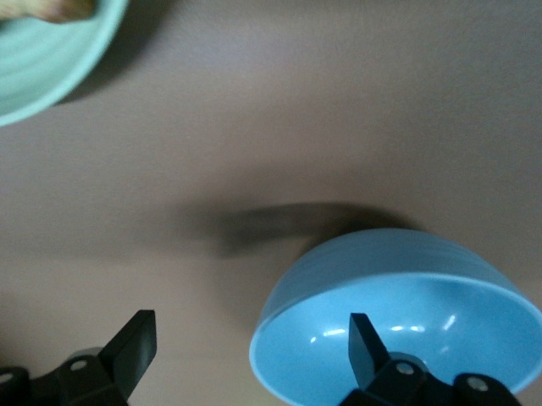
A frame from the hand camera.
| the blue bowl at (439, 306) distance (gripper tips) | 11 centimeters |
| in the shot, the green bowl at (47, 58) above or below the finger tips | above |
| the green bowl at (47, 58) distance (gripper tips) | 14 centimeters |
